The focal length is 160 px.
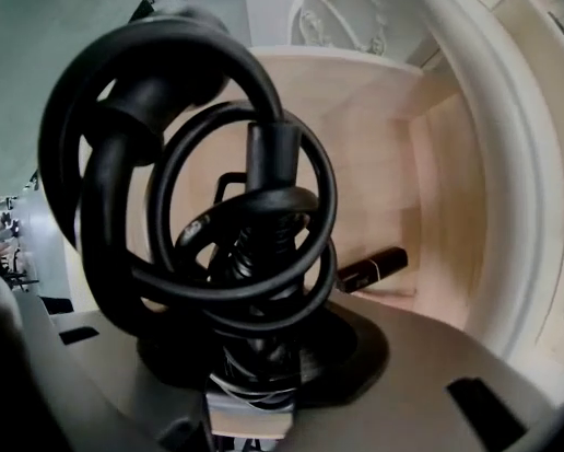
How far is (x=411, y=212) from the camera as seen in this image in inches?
6.45

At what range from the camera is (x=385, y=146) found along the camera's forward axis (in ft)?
0.52

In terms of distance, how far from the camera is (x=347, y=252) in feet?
0.55

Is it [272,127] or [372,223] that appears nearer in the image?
[272,127]

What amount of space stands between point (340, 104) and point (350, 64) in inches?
2.78

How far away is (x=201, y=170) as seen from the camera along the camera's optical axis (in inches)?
6.84

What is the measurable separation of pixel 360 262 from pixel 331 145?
0.12m

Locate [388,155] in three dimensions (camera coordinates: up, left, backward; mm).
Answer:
(73, -120, -159)

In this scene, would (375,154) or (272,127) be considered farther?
(375,154)

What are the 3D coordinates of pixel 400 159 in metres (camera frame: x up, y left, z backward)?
(0.071, -0.136, -0.159)

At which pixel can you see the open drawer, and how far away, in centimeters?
[390,159], 16.0 centimeters

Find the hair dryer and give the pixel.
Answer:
[243, 247]

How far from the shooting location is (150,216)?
55 mm

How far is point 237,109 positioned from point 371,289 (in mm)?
202

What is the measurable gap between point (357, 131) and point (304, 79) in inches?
3.58

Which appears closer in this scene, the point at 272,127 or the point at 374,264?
the point at 272,127

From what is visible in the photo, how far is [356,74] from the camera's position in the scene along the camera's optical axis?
0.491ft

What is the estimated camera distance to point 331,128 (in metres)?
0.16

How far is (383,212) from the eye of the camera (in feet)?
0.54
